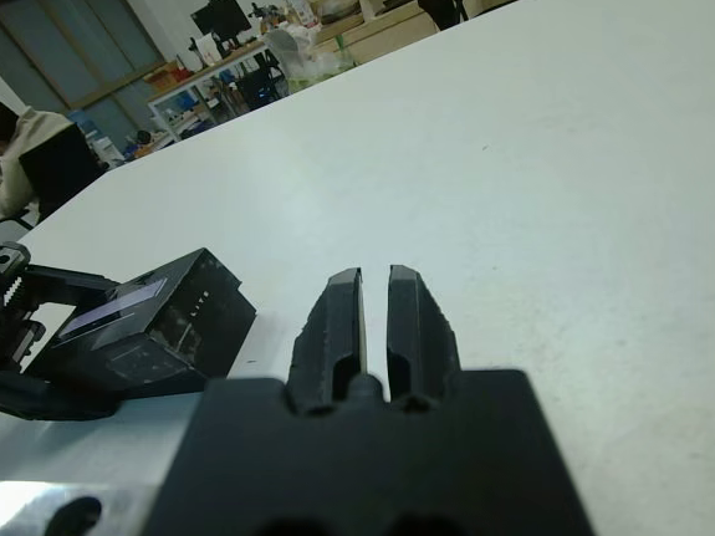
> Which of the surface at (166, 218) and the surface at (465, 188) is the camera farther from?
surface at (166, 218)
> Which of the surface at (432, 193) and the surface at (359, 25) is the camera farther from?
surface at (359, 25)
> Which of the surface at (251, 279) and the surface at (122, 152) is the camera farther from?
surface at (122, 152)
> How far away from the viewer does the surface at (285, 41) sit? Use m. Leave out the unit.
2.486
> Give me the direct distance from the surface at (359, 25) to the surface at (465, 188). Use m. Leave out the unit.
2.604
> Could you work out the distance between the surface at (432, 193) and the surface at (285, 41)? Use m. Leave out the unit.
2.714
